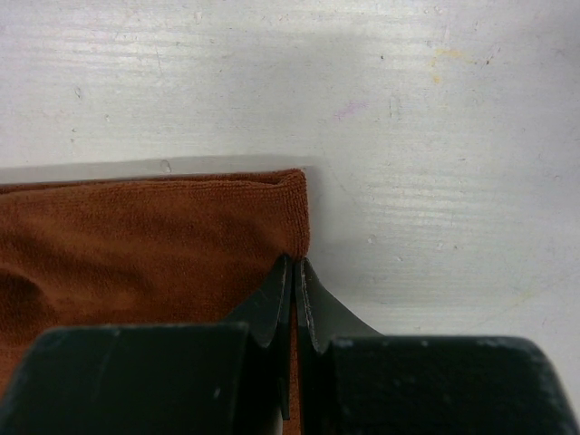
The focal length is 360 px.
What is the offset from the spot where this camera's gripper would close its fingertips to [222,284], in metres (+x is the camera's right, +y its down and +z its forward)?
(-0.031, 0.008, 0.004)

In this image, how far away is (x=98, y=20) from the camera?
0.398ft

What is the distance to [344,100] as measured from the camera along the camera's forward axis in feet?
0.41

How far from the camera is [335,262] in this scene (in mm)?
152

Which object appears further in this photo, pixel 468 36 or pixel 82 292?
pixel 82 292

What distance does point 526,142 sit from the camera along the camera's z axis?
0.419ft

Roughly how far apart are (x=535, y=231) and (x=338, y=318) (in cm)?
10.3

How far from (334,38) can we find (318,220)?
66 mm

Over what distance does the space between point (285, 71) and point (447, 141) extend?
0.06 meters

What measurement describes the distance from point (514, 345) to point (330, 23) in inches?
4.53

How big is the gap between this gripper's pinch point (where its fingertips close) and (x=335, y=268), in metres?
0.02

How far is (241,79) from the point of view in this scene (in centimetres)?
12.6

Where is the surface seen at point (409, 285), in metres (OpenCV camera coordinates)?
(0.048, 0.027, 0.154)

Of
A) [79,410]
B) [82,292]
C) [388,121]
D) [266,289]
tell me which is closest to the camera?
[79,410]

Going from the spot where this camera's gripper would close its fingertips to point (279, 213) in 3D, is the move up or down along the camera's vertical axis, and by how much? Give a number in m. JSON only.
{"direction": "up", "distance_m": 0.022}

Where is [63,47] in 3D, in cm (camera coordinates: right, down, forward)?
(-8.3, -6.3, 12.6)

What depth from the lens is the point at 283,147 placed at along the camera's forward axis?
13.4cm

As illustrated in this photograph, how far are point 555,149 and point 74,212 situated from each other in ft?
0.61

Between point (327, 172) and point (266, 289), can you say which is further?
point (327, 172)

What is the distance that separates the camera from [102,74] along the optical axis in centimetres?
12.8

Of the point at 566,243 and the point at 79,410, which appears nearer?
the point at 79,410

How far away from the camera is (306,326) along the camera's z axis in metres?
0.08

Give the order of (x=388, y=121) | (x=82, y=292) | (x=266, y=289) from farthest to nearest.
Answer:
1. (x=82, y=292)
2. (x=388, y=121)
3. (x=266, y=289)

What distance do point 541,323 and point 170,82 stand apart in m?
0.18

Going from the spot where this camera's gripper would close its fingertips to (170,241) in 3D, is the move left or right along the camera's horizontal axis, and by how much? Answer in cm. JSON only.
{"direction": "left", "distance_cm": 5.0}

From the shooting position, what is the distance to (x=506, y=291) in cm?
15.2

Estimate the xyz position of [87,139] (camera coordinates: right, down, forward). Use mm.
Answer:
(-82, -33, 138)
